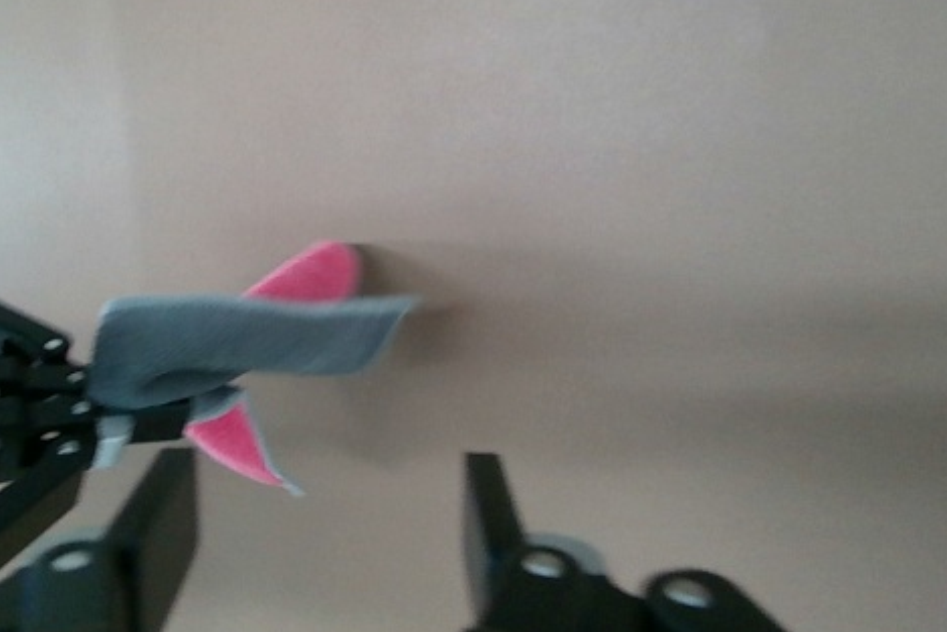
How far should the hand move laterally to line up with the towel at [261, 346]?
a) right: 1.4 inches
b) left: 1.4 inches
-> b)
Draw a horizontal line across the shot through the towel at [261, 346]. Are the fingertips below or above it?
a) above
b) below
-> b)
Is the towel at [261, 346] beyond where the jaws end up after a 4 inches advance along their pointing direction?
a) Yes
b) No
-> a)
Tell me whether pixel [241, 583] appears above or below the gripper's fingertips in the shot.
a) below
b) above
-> a)
